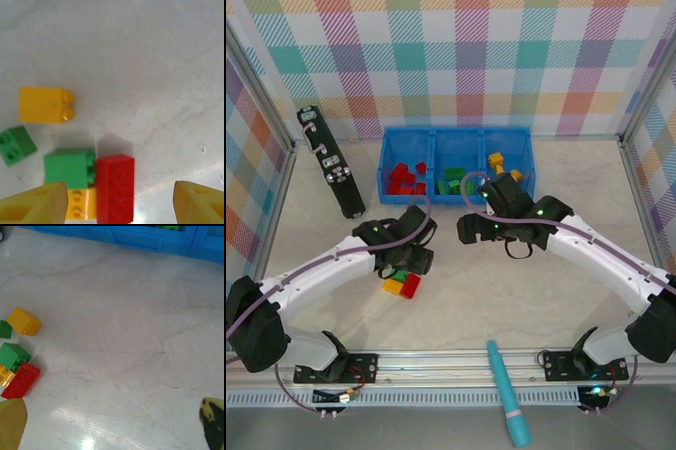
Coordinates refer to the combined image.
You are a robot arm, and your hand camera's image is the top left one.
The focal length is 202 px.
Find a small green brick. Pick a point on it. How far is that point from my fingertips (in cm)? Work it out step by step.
Where the fingertips would meet: pixel (119, 192), depth ≈ 9.3 cm
Small green brick: pixel (13, 144), depth ≈ 18.3 cm
Forward = object depth - fingertip depth = 18.3 - 9.3 = 9.0 cm
Right of the fingertips ≈ -9.6 cm
Down from the fingertips ≈ -0.9 cm
Straight-line distance = √(forward² + right² + down²) = √(9.0² + (-9.6)² + (-0.9)²) = 13.2 cm
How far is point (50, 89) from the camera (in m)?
0.17
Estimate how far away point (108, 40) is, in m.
0.20
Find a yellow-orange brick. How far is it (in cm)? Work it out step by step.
Location: (44, 105)
Opposite edges: (19, 104), (73, 106)
Apparent size = √((73 - 19)² + (106 - 104)²) = 54 px
True size ≈ 4.9 cm
Distance from the camera = focal length · true size / apparent size = 202 · 4.9 / 54 = 18.3 cm
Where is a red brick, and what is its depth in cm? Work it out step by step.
Location: (115, 191)
Opposite edges: (96, 193), (134, 193)
Apparent size = 134 - 96 = 38 px
True size ≈ 3.6 cm
Distance from the camera = focal length · true size / apparent size = 202 · 3.6 / 38 = 19.1 cm
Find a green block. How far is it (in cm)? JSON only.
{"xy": [68, 167], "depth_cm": 17.9}
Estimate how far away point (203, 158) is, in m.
0.21
